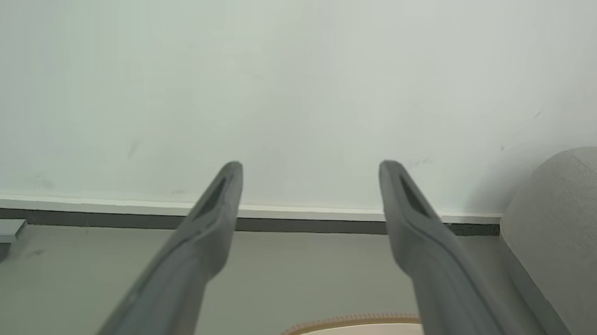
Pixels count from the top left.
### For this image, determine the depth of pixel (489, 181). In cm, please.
About 78.1 cm.

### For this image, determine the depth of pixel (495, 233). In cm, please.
About 83.3 cm.

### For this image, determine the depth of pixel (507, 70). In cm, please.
About 61.4 cm.

